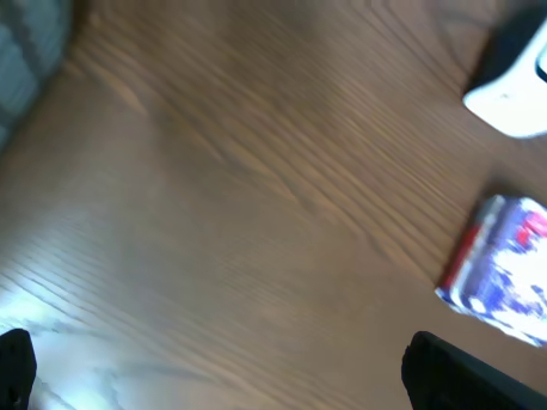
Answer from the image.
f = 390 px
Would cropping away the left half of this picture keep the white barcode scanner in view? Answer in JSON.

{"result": "yes"}

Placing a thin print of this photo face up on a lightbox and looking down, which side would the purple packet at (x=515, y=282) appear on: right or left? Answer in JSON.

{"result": "right"}

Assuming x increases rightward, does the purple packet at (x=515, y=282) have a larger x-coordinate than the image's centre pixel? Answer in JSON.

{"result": "yes"}

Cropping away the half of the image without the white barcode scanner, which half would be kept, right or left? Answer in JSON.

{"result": "right"}

